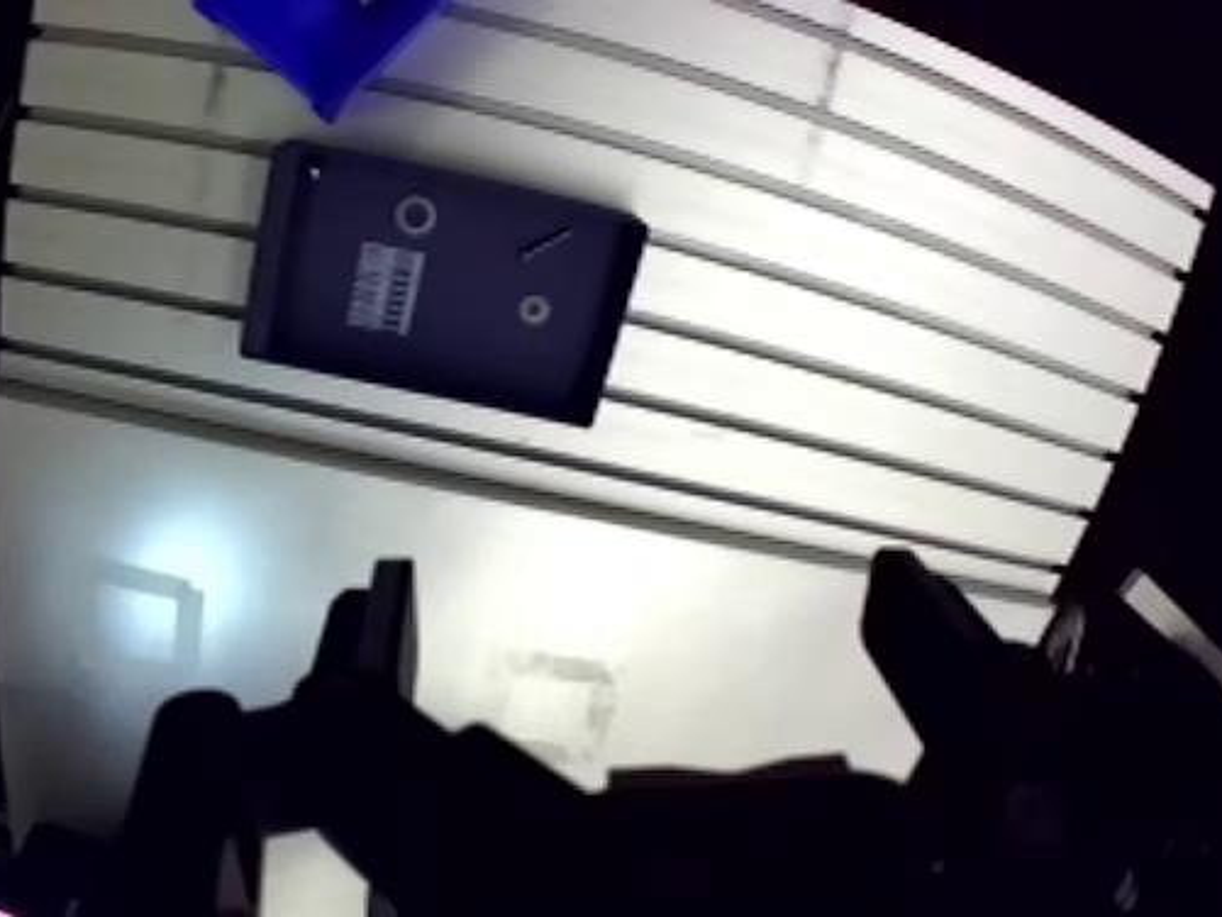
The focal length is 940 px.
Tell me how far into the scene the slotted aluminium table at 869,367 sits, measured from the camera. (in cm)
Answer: It's about 56.3 cm away.
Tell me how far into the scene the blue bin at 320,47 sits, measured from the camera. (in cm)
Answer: It's about 47.4 cm away.
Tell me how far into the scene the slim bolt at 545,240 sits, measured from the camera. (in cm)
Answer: It's about 52.2 cm away.
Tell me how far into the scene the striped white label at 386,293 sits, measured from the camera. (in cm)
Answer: It's about 53.3 cm away.
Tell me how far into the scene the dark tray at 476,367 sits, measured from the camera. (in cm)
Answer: It's about 55.3 cm away.
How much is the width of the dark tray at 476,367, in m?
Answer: Around 0.132 m, I'd say.
